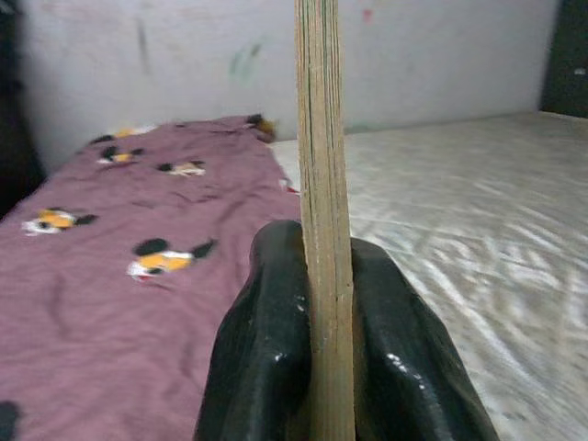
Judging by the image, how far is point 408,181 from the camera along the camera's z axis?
2.836 feet

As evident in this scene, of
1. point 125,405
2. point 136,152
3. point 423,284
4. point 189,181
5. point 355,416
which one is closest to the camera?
point 355,416

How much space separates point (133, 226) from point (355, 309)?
2.306 feet

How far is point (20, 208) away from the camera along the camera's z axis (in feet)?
2.695

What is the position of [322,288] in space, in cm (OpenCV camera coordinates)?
(0.5, 1.2, 6.8)

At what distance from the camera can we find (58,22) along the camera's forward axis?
109.5 centimetres

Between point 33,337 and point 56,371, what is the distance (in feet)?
0.274

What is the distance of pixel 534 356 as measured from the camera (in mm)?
377

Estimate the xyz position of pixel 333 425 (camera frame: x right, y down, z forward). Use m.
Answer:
(0.007, 0.036, 0.065)

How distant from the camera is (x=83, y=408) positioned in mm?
332

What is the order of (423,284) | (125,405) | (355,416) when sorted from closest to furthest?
(355,416)
(125,405)
(423,284)

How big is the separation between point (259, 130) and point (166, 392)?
1.030 metres

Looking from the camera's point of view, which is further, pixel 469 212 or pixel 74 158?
pixel 74 158

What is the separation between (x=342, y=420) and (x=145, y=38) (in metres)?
1.335

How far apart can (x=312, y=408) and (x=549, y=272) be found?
562 mm

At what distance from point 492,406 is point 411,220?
388 mm

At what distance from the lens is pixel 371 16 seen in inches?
49.79

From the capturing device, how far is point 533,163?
3.025 ft

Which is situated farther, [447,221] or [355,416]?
[447,221]

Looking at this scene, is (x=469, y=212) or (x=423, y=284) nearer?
(x=423, y=284)

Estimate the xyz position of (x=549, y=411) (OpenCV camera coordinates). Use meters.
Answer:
(0.220, 0.166, 0.323)

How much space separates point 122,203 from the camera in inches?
31.43

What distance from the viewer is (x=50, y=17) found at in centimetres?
108.6
